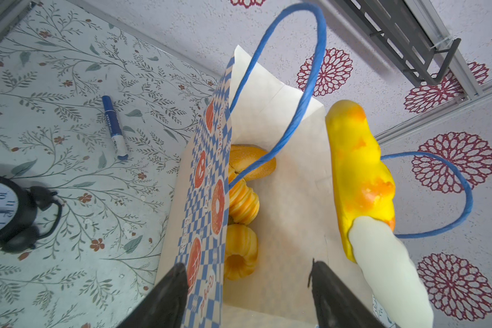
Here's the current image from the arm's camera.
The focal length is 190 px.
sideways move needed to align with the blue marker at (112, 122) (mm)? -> Left 263 millimetres
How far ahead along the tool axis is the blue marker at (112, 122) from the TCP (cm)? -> 29.9 centimetres
